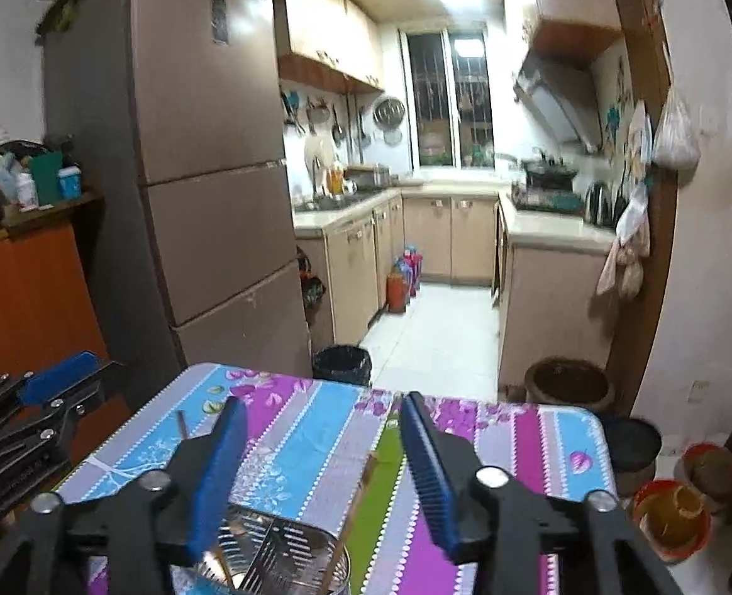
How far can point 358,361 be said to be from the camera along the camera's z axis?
1.726 meters

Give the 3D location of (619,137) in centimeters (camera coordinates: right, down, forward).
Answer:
(116.1, -72.0, 135.2)

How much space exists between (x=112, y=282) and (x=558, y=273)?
1568mm

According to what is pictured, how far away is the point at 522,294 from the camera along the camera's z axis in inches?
59.23

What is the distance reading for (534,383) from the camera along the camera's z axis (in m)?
1.361

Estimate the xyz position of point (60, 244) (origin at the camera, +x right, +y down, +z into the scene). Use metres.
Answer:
(-0.753, -0.144, 0.732)

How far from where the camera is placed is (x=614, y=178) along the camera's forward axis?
1.475 metres

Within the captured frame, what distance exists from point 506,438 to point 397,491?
18.5 centimetres

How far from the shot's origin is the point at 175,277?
0.832 meters

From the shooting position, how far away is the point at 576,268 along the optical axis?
54.47 inches

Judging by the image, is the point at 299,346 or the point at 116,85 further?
the point at 299,346

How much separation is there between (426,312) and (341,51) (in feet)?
6.090

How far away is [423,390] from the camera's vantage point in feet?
6.146

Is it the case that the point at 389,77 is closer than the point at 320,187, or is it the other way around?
the point at 320,187

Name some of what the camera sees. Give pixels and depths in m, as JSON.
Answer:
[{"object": "table", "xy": [511, 451], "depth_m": 0.489}, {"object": "holder", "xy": [285, 583], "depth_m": 0.302}]

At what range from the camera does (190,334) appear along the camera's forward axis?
0.891 m

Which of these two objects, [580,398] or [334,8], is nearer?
[580,398]

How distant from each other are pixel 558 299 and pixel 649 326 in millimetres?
428
